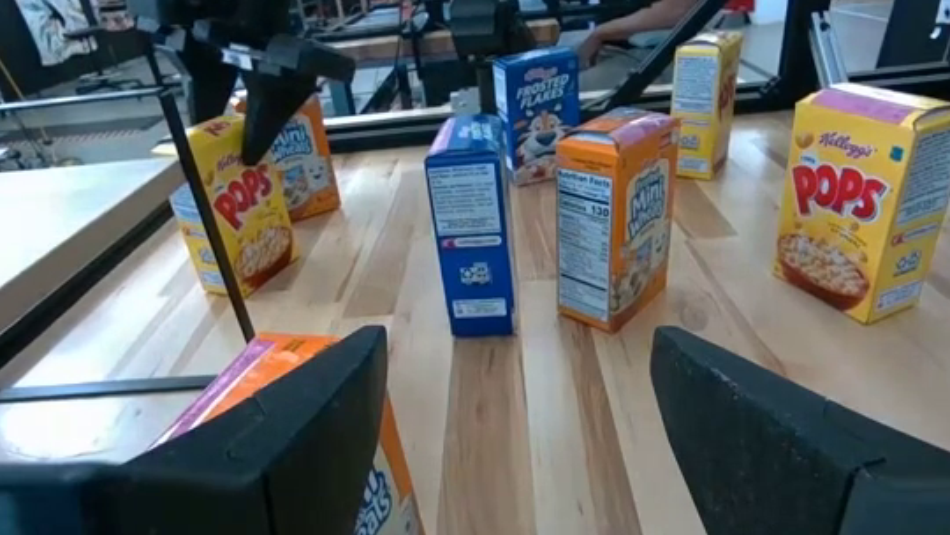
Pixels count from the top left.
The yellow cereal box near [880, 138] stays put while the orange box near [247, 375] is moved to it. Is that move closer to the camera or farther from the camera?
farther
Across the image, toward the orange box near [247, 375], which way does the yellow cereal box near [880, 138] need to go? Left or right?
left
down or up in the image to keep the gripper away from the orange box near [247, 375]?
up
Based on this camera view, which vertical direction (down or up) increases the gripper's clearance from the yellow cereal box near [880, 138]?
down
